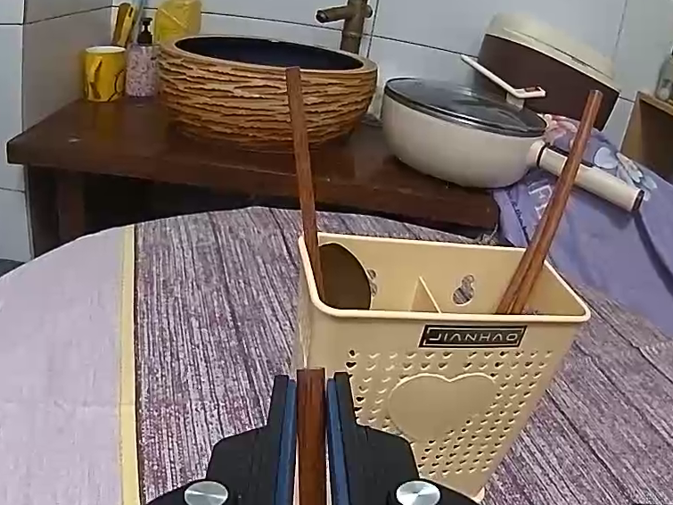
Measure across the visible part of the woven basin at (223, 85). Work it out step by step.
Real size ≈ 34.1 cm
Edges: (158, 82), (367, 105)
Size in the image = sqrt((367 - 158)^2 + (105 - 82)^2) = 210 px
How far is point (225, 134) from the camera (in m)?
0.824
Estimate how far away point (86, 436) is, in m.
0.317
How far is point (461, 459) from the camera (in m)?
0.292
